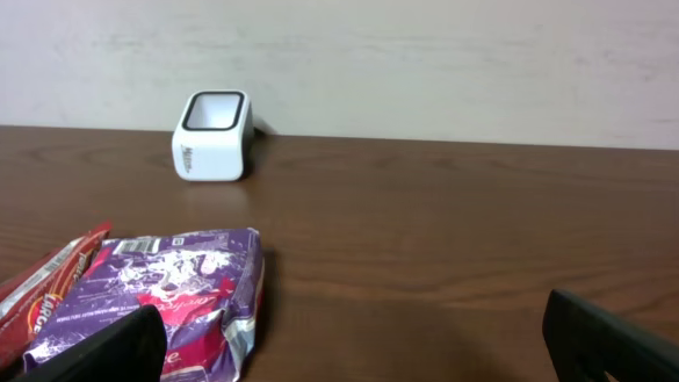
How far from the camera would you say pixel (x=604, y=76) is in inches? ~20.5 inches
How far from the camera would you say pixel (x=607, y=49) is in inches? ~19.8 inches
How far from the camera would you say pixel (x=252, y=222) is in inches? ~16.2 inches
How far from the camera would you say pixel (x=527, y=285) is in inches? ~12.8 inches
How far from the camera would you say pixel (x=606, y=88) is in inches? ~20.7 inches
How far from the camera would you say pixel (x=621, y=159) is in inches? ~21.0 inches
